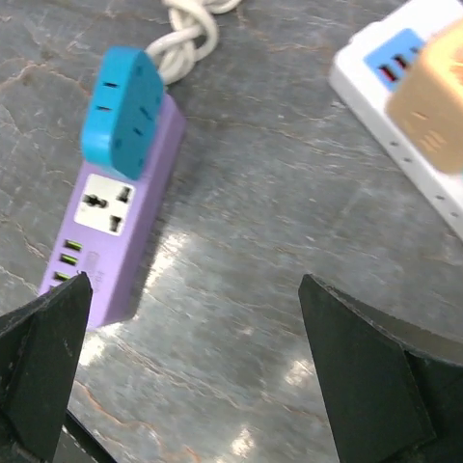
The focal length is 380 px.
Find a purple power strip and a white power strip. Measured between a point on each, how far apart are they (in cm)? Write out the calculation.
Purple power strip: at (110, 258), depth ≈ 23.6 cm
White power strip: at (459, 203), depth ≈ 20.8 cm
Offset in the image plane ≈ 20.3 cm
Depth offset = 23.6 - 20.8 = 2.8 cm
Total distance = √(offset in the image plane² + depth offset²) = √(20.3² + 2.8²) = 20.5 cm
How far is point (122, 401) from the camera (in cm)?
25.5
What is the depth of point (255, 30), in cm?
27.5
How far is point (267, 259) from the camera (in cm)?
25.1
